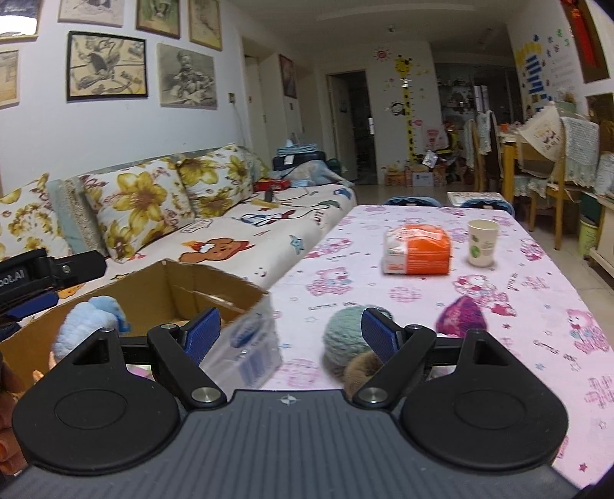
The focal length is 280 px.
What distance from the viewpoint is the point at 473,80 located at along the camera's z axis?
2927 mm

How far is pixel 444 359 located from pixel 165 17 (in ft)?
6.406

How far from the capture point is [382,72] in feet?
9.991

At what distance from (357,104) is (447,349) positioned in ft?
14.410

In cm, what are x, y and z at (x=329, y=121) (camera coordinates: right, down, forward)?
(48.9, -161.7, 351.6)

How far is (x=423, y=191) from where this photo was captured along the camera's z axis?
299.2 centimetres

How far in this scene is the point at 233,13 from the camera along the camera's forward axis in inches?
68.32

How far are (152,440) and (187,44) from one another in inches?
78.04

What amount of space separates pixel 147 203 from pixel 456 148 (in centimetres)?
347.0

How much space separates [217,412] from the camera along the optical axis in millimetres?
50

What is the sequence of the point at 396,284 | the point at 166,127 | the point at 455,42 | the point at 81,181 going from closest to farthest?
the point at 396,284 < the point at 81,181 < the point at 166,127 < the point at 455,42

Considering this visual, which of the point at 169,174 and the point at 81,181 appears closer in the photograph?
the point at 81,181

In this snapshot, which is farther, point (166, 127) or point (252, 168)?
point (252, 168)

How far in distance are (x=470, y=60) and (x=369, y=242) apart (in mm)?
4082

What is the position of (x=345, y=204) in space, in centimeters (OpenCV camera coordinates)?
(28.8, -21.6, 152.4)

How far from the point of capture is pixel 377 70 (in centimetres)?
306.2

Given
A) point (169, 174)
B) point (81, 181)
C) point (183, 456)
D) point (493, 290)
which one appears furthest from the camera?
point (169, 174)

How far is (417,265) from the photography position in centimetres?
38.7

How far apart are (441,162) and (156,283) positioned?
3.613 metres

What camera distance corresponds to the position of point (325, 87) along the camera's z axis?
3.333 meters

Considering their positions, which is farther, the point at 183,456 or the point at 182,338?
the point at 182,338

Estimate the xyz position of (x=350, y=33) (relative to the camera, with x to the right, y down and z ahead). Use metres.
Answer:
(0.677, -2.441, 2.585)

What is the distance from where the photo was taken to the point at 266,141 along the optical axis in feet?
8.874
